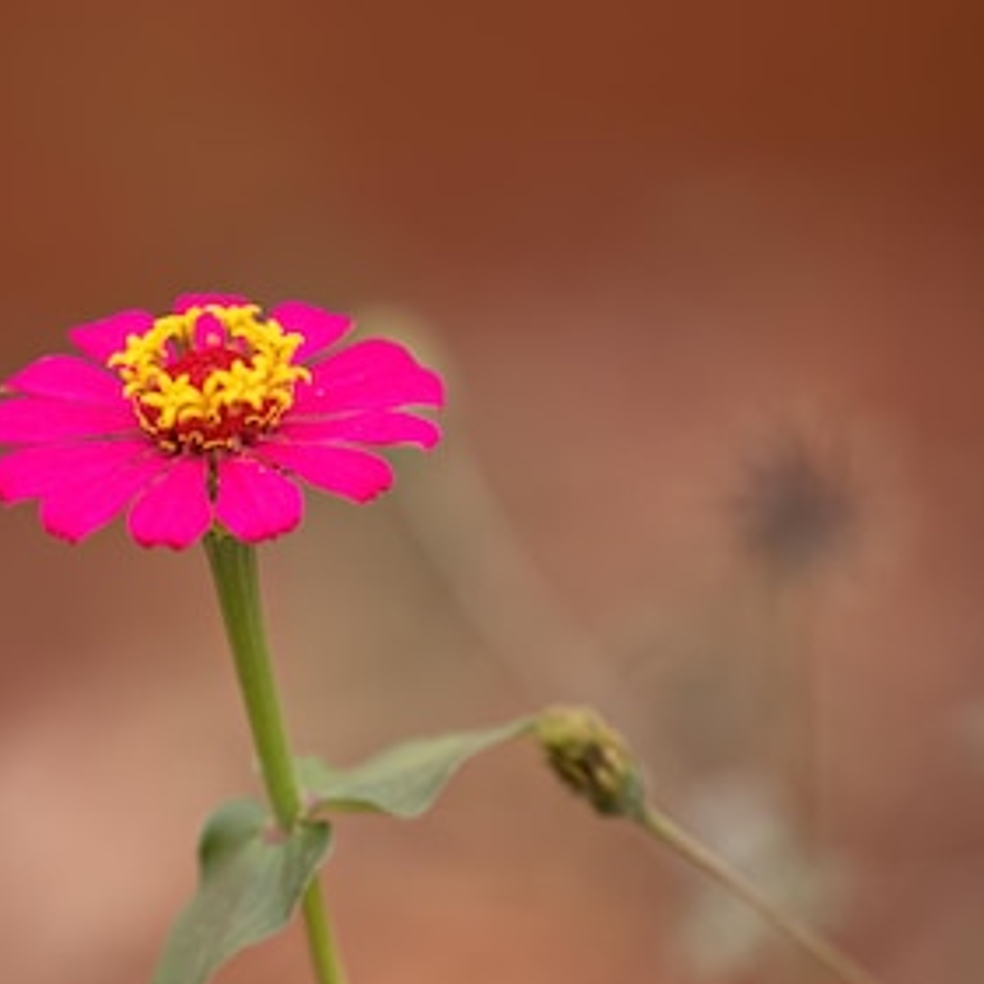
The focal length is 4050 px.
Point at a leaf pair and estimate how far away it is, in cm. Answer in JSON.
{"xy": [278, 877], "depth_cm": 44.3}
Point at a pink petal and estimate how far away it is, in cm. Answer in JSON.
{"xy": [75, 481], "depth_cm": 44.2}
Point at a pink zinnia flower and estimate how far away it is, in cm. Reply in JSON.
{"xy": [208, 421], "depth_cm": 44.9}
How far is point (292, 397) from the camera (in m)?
0.46
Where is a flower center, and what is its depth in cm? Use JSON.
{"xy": [208, 376], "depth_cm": 45.3}
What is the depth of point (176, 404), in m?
0.45
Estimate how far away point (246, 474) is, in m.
0.44
